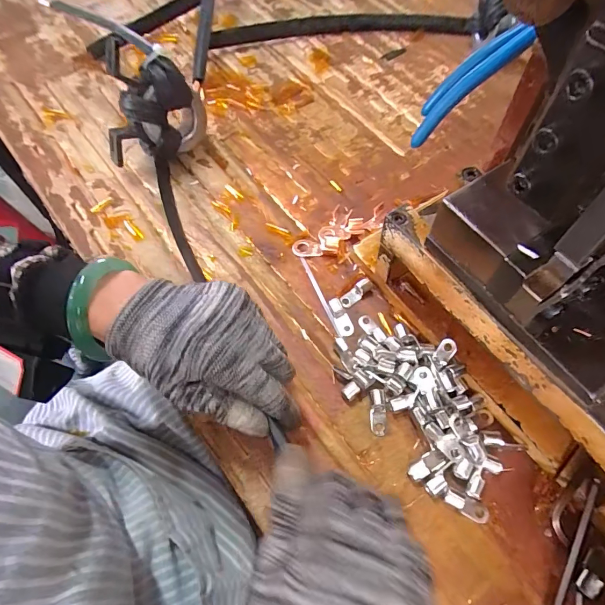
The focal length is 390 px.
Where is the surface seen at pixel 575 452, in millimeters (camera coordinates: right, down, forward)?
(183, 101, 245)

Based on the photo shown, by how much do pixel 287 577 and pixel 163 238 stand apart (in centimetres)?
31.1

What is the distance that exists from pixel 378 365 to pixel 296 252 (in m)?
0.135

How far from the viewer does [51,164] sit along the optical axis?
44.2 centimetres

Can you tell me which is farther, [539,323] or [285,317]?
[285,317]

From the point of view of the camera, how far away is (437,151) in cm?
42.4

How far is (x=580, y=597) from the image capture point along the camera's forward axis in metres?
0.219

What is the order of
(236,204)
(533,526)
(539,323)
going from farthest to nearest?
1. (236,204)
2. (533,526)
3. (539,323)

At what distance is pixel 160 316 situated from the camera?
240 mm

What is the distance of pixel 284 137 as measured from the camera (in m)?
0.447

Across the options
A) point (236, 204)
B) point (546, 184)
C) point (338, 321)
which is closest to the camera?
point (546, 184)

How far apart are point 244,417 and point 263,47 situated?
0.496 m

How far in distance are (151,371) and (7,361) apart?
0.120 meters

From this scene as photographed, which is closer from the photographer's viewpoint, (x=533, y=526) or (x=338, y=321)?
(x=533, y=526)

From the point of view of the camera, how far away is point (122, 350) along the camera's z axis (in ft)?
0.800

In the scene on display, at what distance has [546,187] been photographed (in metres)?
0.151

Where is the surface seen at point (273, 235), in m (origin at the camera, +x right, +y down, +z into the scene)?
(-0.026, -0.062, 0.377)

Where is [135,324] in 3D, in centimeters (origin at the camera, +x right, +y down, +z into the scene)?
(-9.9, 1.5, 24.0)

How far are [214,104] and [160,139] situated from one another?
112 millimetres

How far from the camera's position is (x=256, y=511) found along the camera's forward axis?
25.7 cm

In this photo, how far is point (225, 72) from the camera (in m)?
0.521

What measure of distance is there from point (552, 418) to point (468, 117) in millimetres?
358
